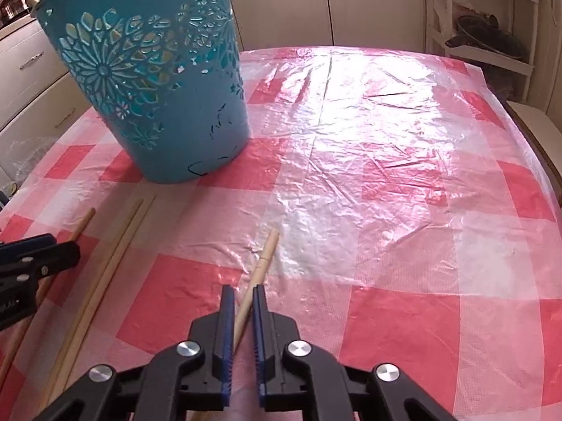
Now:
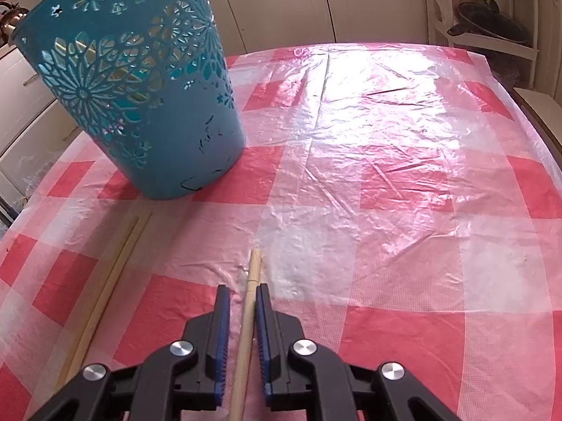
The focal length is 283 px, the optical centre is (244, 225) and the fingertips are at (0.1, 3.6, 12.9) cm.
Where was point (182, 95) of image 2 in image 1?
[199, 81]
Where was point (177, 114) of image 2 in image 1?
[192, 99]
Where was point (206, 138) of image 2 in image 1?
[217, 125]
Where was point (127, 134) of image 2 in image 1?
[142, 114]
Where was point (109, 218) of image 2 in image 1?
[111, 199]
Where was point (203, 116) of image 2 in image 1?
[217, 103]
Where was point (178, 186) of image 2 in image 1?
[185, 169]
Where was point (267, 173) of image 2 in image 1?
[272, 162]
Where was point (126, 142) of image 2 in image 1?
[139, 122]
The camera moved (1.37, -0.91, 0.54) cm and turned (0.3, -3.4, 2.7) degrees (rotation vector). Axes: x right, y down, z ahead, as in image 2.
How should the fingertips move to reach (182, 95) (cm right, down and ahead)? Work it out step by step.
Same point in image 1: (199, 81)
Lens distortion: large, but it mostly cancels out here
With the camera's turn undone = (199, 81) rotated by (-0.3, 3.4, -2.7) degrees = (210, 86)
Disparity in x = 210 - 182 = 28 px
Pixels from centre = 210 - 244 = -34 px
Depth = (focal length * move right - pixels from centre * move ahead) / disparity = (283 * 1.37 - (-34) * 0.54) / 28 = (387.71 - (-18.36)) / 28 = 406.07 / 28 = 14.5 cm
Right of the camera ~ -3.5 cm
Down from the camera ~ -7.4 cm
Offset = (right, down, depth) - fingertips = (-3.5, -7.4, 14.5) - (0.1, 3.6, 12.9) = (-3.6, -11.0, 1.6) cm
Between the fingers? no
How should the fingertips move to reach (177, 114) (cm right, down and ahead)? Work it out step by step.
Same point in image 1: (192, 99)
Lens distortion: large, but it mostly cancels out here
With the camera's turn undone = (192, 99) rotated by (-0.3, 3.4, -2.7) degrees = (204, 104)
Disparity in x = 204 - 177 = 27 px
Pixels from centre = 204 - 244 = -40 px
Depth = (focal length * move right - pixels from centre * move ahead) / disparity = (283 * 1.37 - (-40) * 0.54) / 27 = (387.71 - (-21.6)) / 27 = 409.31 / 27 = 15.2 cm
Right of the camera ~ -3.9 cm
Down from the camera ~ -6.5 cm
Offset = (right, down, depth) - fingertips = (-3.9, -6.5, 15.2) - (0.1, 3.6, 12.9) = (-4.0, -10.1, 2.3) cm
Between the fingers? no
